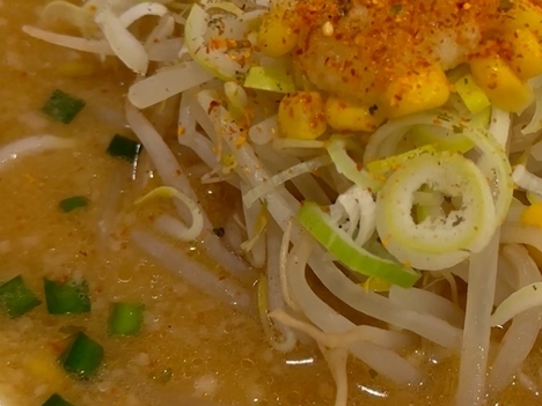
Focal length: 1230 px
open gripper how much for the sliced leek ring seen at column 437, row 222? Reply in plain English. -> Probably around 2.6 cm.
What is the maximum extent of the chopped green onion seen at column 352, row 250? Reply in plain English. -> Around 3.2 cm, longest side.
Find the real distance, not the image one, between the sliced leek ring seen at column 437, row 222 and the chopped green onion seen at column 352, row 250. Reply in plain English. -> Estimated: 2.2 cm.
